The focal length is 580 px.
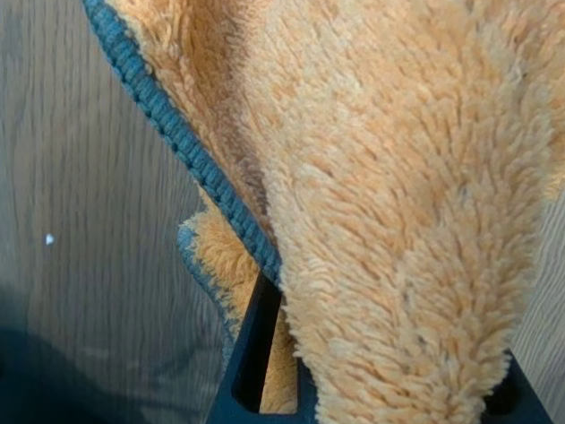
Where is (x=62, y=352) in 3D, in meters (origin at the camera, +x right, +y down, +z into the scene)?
(-0.206, 0.131, 0.535)

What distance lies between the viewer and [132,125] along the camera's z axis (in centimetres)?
44.2

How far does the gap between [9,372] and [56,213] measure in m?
0.148

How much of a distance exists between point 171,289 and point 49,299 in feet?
0.370

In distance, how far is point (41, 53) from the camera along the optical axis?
16.86 inches

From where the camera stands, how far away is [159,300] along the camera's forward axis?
500mm

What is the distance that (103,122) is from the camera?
17.44 inches

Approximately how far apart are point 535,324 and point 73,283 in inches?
15.72

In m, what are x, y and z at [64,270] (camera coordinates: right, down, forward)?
(-0.188, 0.050, 0.499)

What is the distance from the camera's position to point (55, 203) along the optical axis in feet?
1.555

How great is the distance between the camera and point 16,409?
0.449 m

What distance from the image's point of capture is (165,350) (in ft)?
1.712

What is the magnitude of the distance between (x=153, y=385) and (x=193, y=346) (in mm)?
64

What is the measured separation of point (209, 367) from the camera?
0.524 m

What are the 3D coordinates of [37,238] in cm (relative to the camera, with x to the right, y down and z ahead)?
(-20.6, 2.3, 49.0)

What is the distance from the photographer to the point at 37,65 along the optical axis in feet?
1.417
